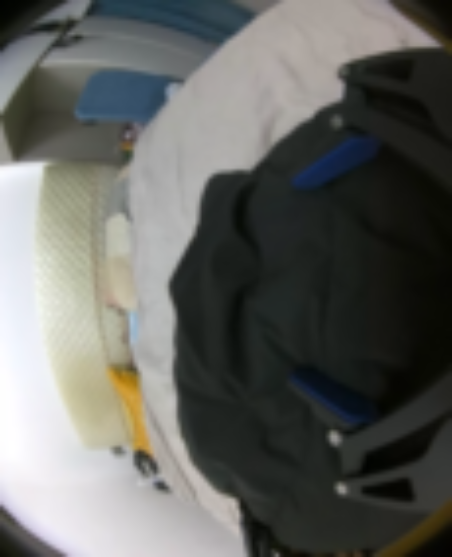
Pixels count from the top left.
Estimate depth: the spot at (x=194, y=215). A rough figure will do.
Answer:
41 cm
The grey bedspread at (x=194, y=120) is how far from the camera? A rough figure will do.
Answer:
39 cm
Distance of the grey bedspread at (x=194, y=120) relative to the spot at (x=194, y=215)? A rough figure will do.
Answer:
24 cm
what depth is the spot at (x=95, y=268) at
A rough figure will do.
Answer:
94 cm
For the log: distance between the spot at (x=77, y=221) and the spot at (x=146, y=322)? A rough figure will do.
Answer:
70 cm
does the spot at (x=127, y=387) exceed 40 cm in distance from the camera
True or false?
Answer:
True
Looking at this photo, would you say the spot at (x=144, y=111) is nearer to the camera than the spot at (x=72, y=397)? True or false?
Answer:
True
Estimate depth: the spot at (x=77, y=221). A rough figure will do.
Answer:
86 cm
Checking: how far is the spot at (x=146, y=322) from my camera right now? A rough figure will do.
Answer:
66 cm
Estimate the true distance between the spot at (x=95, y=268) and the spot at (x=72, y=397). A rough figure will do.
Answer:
77 cm
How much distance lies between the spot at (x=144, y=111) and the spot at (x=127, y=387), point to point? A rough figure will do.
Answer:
127 cm
